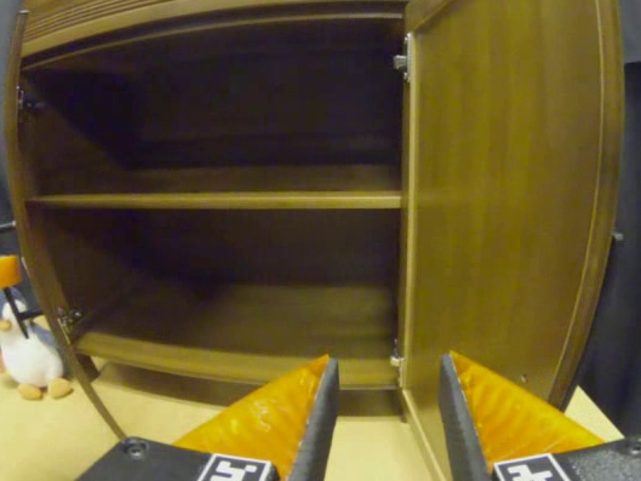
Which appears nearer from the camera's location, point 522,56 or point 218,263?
point 522,56

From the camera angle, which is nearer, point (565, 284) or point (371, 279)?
point (565, 284)

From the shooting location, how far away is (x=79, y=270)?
566mm

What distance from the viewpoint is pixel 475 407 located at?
4.06 inches

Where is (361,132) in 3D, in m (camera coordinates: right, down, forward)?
(0.068, -0.210, 0.643)

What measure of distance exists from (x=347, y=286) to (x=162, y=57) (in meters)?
0.588

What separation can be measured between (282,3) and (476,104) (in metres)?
0.268

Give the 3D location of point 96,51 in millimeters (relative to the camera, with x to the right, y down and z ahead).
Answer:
(-308, -263, 390)

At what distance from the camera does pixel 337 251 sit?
0.750 meters

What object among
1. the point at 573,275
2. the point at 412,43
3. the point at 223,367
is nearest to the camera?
the point at 573,275

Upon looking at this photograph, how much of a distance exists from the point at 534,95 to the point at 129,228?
77.0cm

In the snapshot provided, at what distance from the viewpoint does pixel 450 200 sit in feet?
0.822

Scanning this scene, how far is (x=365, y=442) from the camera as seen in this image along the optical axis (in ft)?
1.684

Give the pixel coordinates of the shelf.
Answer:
[215,198]

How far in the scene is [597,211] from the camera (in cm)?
9.5

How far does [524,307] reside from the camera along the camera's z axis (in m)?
0.150

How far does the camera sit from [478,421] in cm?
9.5

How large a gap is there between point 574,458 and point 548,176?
0.109 metres
